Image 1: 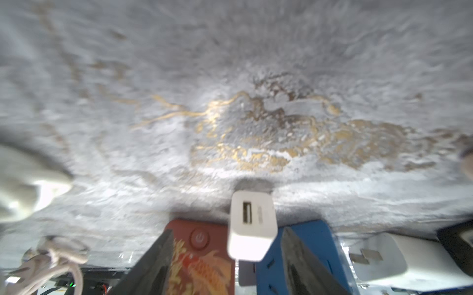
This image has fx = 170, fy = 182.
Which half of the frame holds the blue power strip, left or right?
right
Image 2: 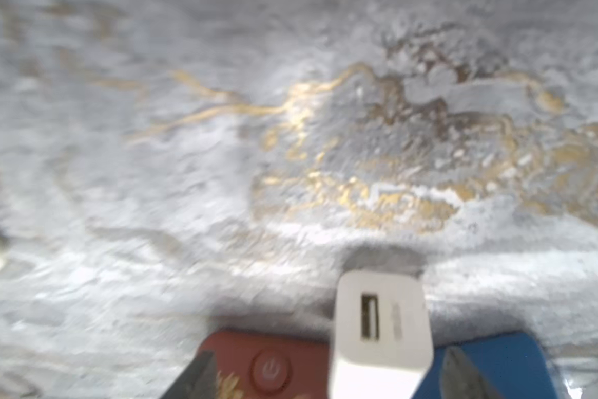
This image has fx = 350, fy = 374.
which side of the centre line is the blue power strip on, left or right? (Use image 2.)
right
